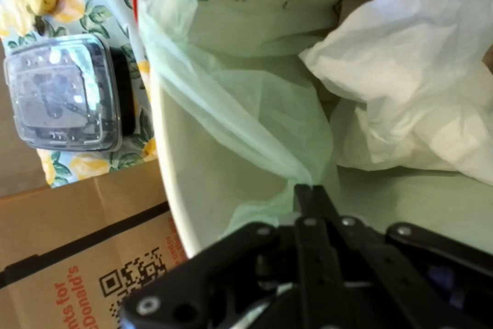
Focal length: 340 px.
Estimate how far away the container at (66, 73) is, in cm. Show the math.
True span: about 14.9 cm
Edge pixels: (62, 36), (77, 151)
Span in the image = sqrt((77 - 62)^2 + (151 - 36)^2) = 116 px
Distance from the camera = focal length * true span / span in the image = 340 * 14.9 / 116 = 43.7 cm
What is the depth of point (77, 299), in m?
0.337
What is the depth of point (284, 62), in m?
0.217
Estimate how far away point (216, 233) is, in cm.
16.7
